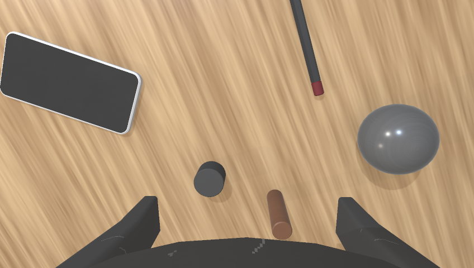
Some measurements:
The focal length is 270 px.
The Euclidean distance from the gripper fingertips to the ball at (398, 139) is 17.6 centimetres.
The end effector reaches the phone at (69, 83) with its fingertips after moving 18.5 centimetres left, 4.3 centimetres up and 18.0 centimetres forward.
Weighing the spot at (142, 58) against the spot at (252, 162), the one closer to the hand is the spot at (252, 162).
